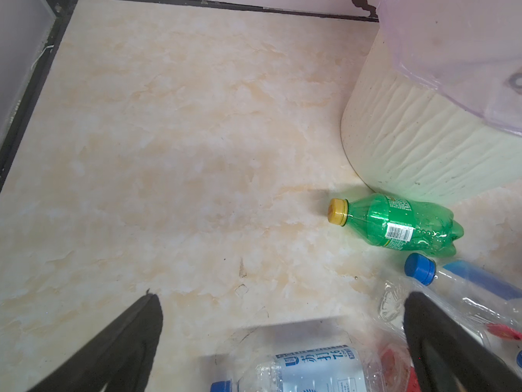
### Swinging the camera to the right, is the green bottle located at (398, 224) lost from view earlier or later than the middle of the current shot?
Later.

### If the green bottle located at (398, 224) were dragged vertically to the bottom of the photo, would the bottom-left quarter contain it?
No.

